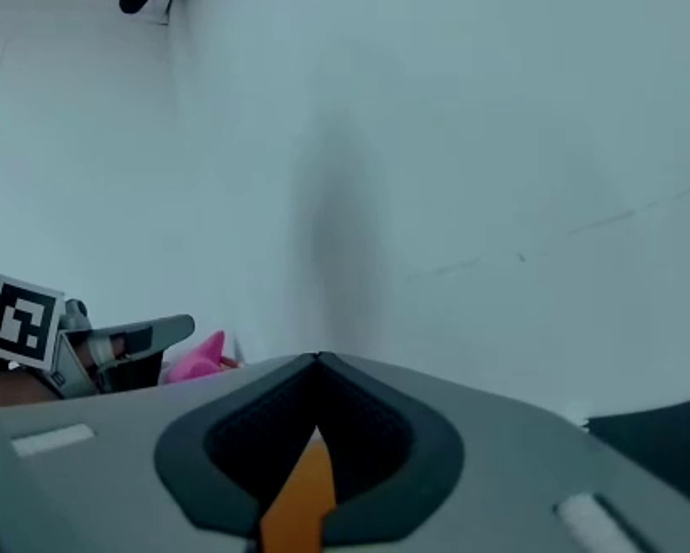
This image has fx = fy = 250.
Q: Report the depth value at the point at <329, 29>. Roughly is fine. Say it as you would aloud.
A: Fifteen inches.
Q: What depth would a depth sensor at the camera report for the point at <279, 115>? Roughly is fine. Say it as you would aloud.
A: Twenty-two inches.
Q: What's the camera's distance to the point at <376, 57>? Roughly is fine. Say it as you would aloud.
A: Fourteen inches.
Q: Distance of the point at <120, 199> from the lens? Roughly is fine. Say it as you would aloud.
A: Twenty-nine inches.
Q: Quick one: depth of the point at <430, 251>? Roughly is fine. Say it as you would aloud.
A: Sixteen inches.
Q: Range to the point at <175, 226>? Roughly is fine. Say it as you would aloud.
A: Thirty-four inches.
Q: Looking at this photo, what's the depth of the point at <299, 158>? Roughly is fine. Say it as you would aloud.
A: Twenty-one inches.
